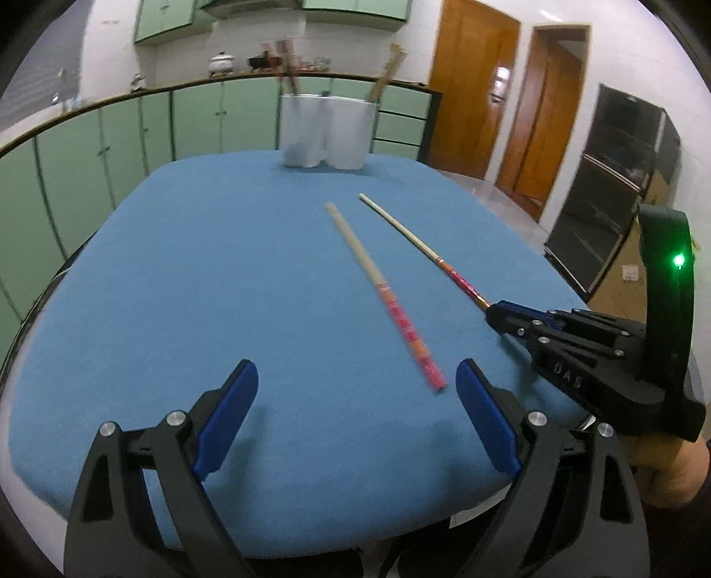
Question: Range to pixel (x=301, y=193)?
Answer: 0.32 m

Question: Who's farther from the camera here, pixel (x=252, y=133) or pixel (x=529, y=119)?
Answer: Pixel (x=529, y=119)

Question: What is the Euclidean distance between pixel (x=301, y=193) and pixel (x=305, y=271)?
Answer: 0.16 m

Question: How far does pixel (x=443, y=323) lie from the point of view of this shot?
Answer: 0.19 m

